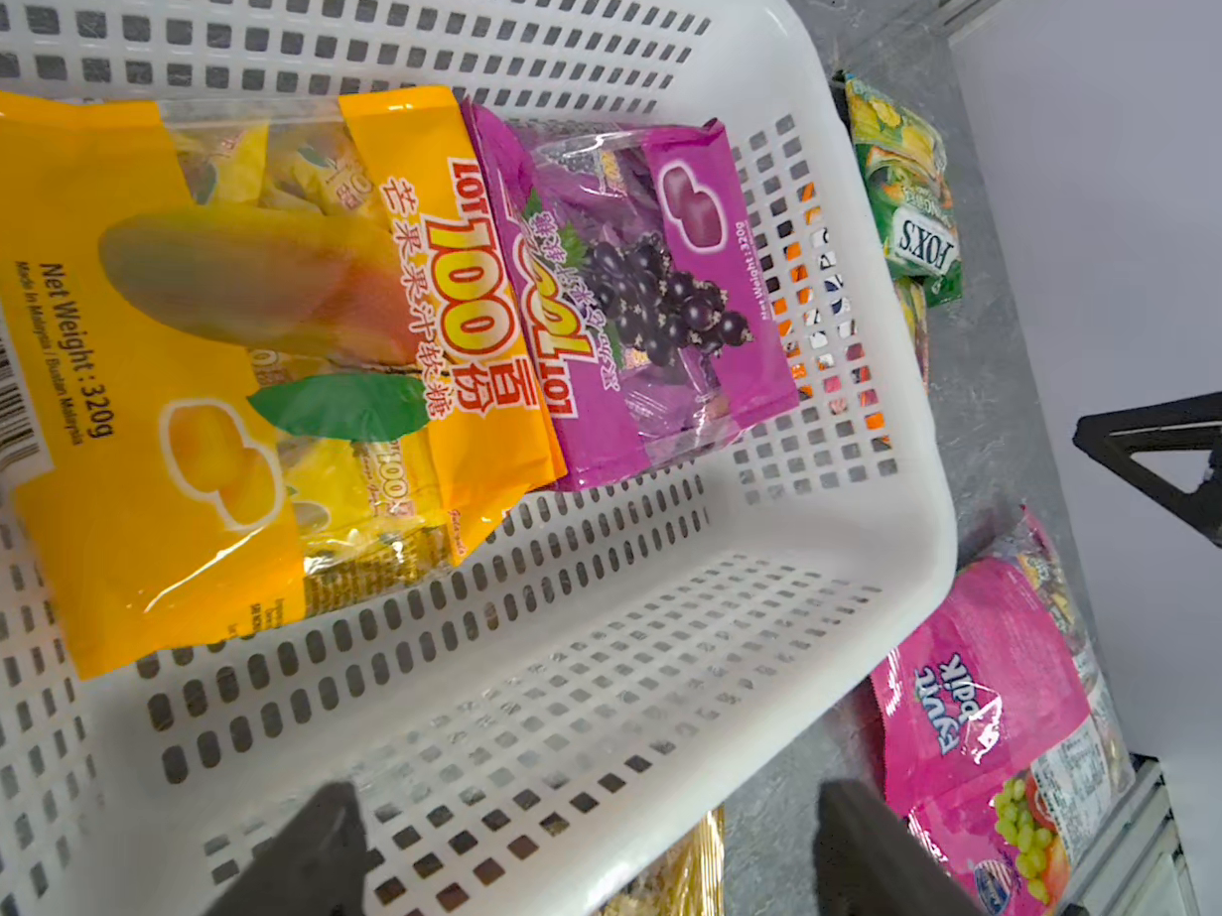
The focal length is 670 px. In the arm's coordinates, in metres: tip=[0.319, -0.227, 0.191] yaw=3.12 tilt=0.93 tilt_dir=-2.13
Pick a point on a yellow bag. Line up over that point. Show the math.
Yellow bag: at (197, 366)
Where the gripper would land: (302, 719)
Error right in the image ≈ -0.051 m
Error up in the image ≈ 0.086 m
Image right, in the arm's axes = (cos(yaw), sin(yaw)) = (cos(3.12), sin(3.12)) = (-1.000, 0.022)
Image up, in the arm's axes = (-sin(yaw), cos(yaw)) = (-0.022, -1.000)
Move = error right × image right + error up × image up = -0.051 × (-1.000, 0.022) + 0.086 × (-0.022, -1.000) = (0.049, -0.087) m
New position = tip + move = (0.319, -0.227) + (0.049, -0.087) = (0.368, -0.314) m
Length of the move = √(0.049² + (-0.087)²) = 0.100 m
Lined up before the move (within 0.02 m)? 0.100 ≥ 0.02, so no
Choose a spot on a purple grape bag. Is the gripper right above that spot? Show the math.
Purple grape bag: at (652, 303)
Where the gripper would land: (302, 719)
Error right in the image ≈ 0.104 m
Error up in the image ≈ 0.148 m
Image right, in the arm's axes = (cos(yaw), sin(yaw)) = (cos(3.12), sin(3.12)) = (-1.000, 0.022)
Image up, in the arm's axes = (-sin(yaw), cos(yaw)) = (-0.022, -1.000)
Move = error right × image right + error up × image up = 0.104 × (-1.000, 0.022) + 0.148 × (-0.022, -1.000) = (-0.107, -0.146) m
New position = tip + move = (0.319, -0.227) + (-0.107, -0.146) = (0.212, -0.373) m
Length of the move = √((-0.107)² + (-0.146)²) = 0.181 m
Lined up (within 0.02 m)? 0.181 ≥ 0.02, so no
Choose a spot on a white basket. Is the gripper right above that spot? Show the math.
White basket: at (923, 510)
Where the gripper would land: (302, 719)
Error right in the image ≈ 0.233 m
Error up in the image ≈ 0.077 m
Image right, in the arm's axes = (cos(yaw), sin(yaw)) = (cos(3.12), sin(3.12)) = (-1.000, 0.022)
Image up, in the arm's axes = (-sin(yaw), cos(yaw)) = (-0.022, -1.000)
Move = error right × image right + error up × image up = 0.233 × (-1.000, 0.022) + 0.077 × (-0.022, -1.000) = (-0.235, -0.072) m
New position = tip + move = (0.319, -0.227) + (-0.235, -0.072) = (0.084, -0.299) m
Length of the move = √((-0.235)² + (-0.072)²) = 0.246 m
Lined up (within 0.02 m)? 0.246 ≥ 0.02, so no
